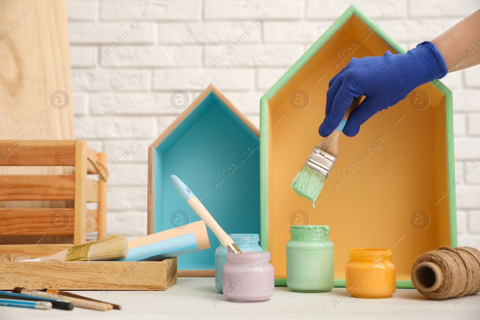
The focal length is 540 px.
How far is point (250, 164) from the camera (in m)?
0.95
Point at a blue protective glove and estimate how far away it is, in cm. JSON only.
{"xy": [379, 84], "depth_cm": 71.4}
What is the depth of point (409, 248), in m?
0.81
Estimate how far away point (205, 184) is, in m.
0.95
